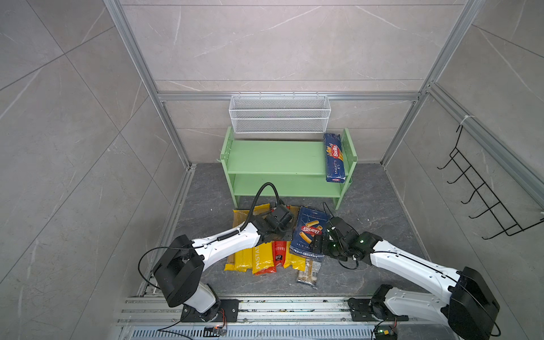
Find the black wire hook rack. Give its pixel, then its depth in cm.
(483, 192), 68.6 cm
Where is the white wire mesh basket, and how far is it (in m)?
(245, 117), 0.952 m
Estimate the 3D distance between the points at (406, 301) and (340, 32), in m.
0.906
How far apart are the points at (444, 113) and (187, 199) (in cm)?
121.4
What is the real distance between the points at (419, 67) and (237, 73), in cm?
75.8
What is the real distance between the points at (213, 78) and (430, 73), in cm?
91.6
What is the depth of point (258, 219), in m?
0.620
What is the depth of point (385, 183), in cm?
114.2
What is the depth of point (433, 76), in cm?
86.0
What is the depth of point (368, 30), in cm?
75.4
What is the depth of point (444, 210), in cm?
84.4
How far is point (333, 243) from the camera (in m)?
0.714
